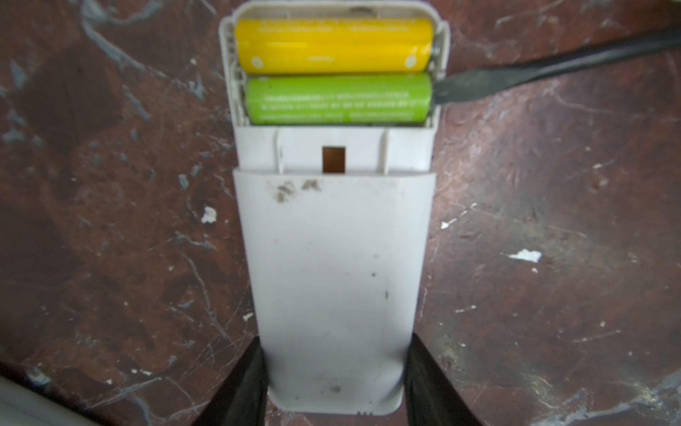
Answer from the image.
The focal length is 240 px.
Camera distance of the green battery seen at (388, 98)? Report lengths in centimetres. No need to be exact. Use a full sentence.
The green battery seen at (388, 98) lies at roughly 6 cm from the camera.
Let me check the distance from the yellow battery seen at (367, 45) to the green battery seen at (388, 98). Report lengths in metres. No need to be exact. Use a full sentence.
Going straight from the yellow battery seen at (367, 45) to the green battery seen at (388, 98) covers 0.01 m.
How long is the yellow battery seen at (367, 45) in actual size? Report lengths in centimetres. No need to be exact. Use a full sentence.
The actual length of the yellow battery seen at (367, 45) is close to 4 cm.
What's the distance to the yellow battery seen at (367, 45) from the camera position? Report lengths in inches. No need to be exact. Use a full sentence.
The z-distance from the camera to the yellow battery seen at (367, 45) is 2 in.
